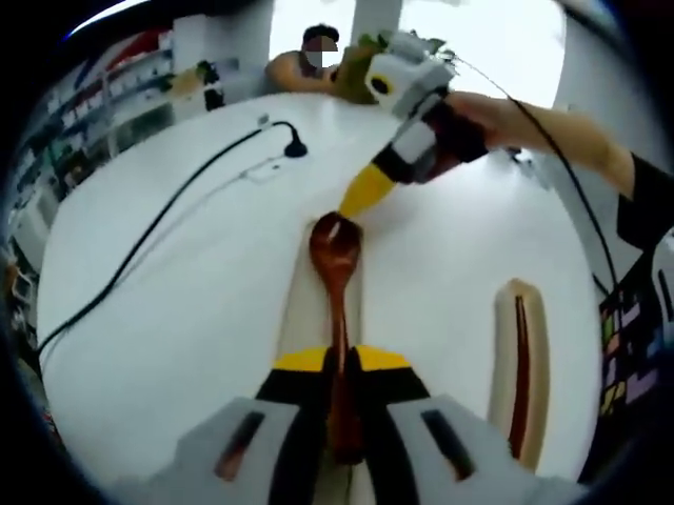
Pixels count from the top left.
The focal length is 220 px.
[request] Compared with pixel column 233, row 182, is pixel column 190, row 382 farther from the camera? Return a boolean.
[reply] False
[request] Depth reading at pixel column 347, row 117?
[reply] 500 mm.
[request] How far back from the lens is pixel column 231, row 166?
[reply] 278 mm.
[request] Estimate the distance from the camera to pixel column 217, row 377.
[reply] 108 mm.
[request] Find the distance between pixel column 427, row 266 and the camera.
[reply] 190 mm.
[request] How far off is pixel column 475, row 249 from whoever took this picture?
[reply] 214 mm.
[request] Please determine how far apart pixel column 231, row 166 and pixel column 190, row 382 are.
[reply] 283 mm.
[request] How distant is pixel column 347, row 117 from pixel column 217, row 377?
[reply] 587 mm.
